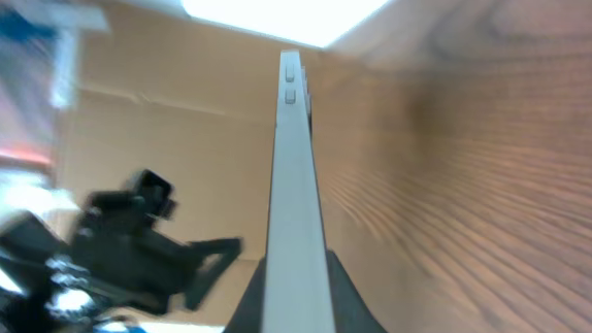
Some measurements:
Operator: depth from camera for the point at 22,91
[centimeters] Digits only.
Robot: 78.3
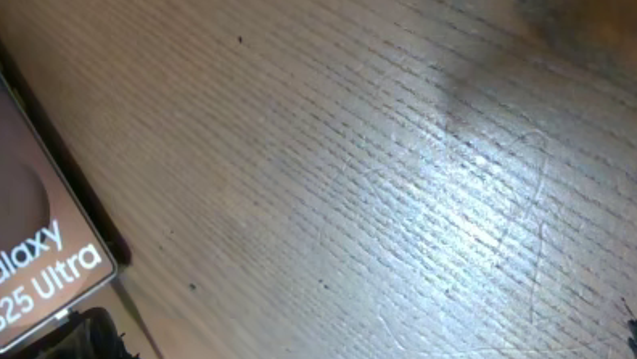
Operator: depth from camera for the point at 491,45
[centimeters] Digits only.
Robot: 12.2
